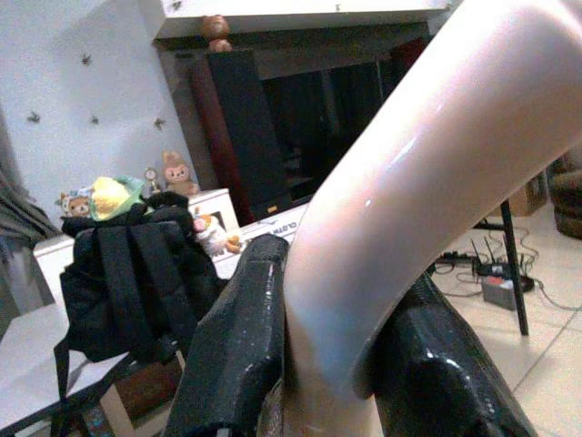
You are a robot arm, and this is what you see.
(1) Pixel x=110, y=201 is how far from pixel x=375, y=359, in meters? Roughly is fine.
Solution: Around 0.66 m.
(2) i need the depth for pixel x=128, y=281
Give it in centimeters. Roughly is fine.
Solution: Somewhere near 60 cm.
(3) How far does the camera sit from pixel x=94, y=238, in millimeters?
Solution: Somewhere near 625 mm.
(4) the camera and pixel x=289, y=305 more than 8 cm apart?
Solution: No.
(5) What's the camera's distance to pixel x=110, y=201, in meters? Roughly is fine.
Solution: 0.64 m from the camera.
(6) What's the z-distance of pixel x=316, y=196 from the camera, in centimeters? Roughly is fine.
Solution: 7 cm or so.
